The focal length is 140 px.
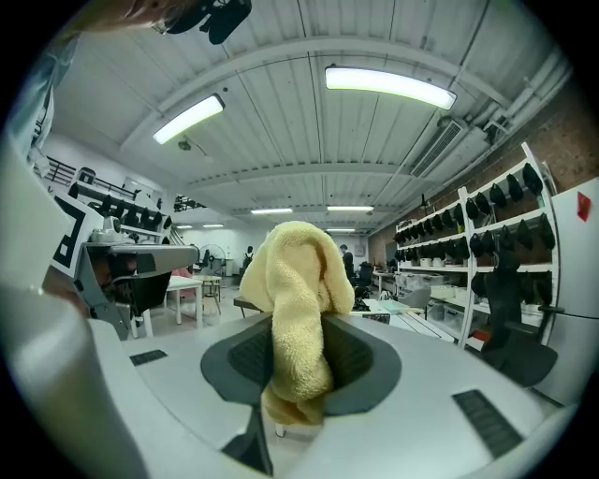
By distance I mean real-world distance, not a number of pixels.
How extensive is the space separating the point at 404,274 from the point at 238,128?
409.7 cm

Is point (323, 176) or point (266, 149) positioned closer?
point (266, 149)

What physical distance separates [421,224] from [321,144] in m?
2.280

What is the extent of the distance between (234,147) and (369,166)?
2.473m

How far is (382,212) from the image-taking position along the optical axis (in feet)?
14.045

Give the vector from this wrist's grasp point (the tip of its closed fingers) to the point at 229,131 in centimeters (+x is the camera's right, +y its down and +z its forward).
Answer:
(-112.0, -175.3, 159.1)

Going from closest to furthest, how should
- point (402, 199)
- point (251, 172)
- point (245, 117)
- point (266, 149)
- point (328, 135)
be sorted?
point (245, 117) < point (328, 135) < point (266, 149) < point (251, 172) < point (402, 199)

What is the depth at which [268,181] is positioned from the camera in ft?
10.490

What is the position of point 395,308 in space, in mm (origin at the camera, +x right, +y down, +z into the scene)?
(652, 471, 839)

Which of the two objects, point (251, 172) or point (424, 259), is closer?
point (424, 259)

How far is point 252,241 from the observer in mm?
4959

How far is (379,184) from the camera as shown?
3.068 metres

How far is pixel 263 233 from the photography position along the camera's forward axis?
16.324 feet

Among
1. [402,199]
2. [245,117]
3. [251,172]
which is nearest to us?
[245,117]

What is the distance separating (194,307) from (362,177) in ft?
15.381

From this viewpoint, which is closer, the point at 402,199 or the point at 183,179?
the point at 183,179

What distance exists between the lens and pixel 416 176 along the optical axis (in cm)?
207.8

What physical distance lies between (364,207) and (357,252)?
95.17 inches

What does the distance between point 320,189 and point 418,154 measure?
2350mm

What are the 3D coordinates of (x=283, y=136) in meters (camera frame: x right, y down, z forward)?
(-0.310, -1.648, 1.886)

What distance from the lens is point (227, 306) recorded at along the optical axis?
2.909 metres

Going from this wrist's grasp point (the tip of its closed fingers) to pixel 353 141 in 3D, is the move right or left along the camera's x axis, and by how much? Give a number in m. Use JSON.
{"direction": "right", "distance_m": 0.808}

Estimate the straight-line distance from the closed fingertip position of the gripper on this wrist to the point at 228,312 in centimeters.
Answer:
319.3

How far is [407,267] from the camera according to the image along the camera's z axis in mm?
2627

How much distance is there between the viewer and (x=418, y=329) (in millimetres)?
514

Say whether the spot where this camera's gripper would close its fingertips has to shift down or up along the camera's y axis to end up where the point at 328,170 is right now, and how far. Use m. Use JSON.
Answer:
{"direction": "up", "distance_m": 1.387}

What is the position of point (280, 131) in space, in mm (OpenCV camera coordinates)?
(-343, -1667, 1797)
